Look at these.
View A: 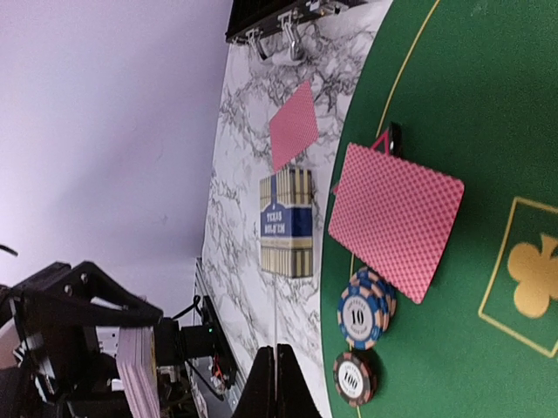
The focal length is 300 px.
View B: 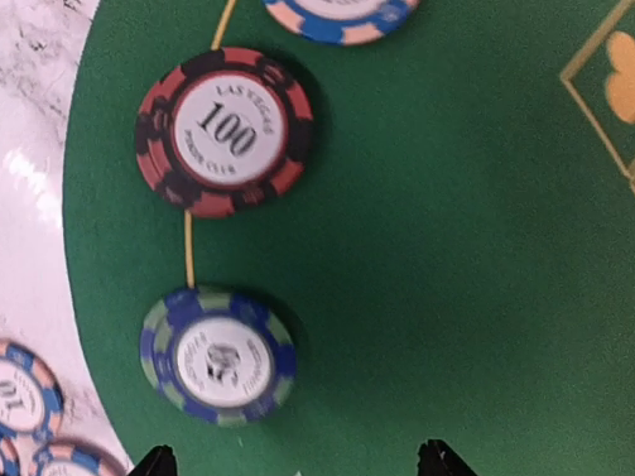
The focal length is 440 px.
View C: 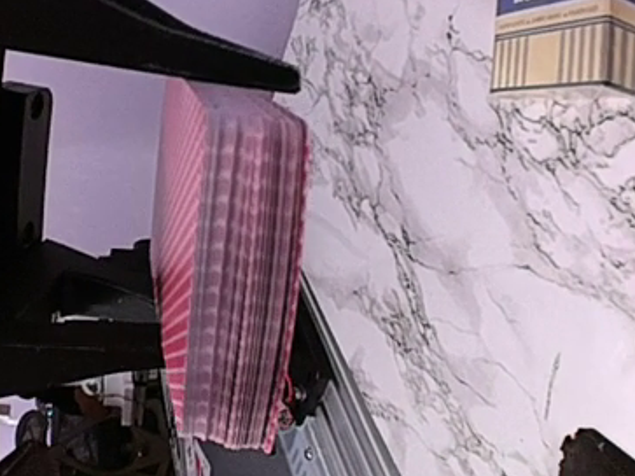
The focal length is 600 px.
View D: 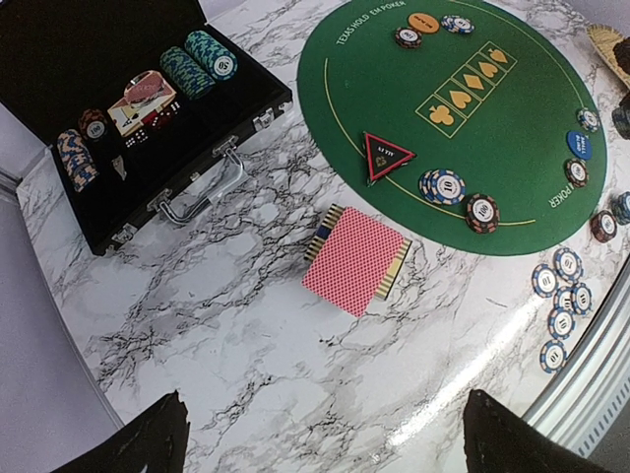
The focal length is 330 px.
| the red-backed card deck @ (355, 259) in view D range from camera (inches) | 12.0 |
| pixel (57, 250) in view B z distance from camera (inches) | 4.4 |
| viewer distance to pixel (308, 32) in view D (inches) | 16.8 |
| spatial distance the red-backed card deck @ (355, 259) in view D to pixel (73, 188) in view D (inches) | 14.0 |
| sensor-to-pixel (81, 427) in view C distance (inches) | 102.5 |
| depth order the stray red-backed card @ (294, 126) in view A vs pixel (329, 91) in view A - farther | stray red-backed card @ (294, 126) in view A |
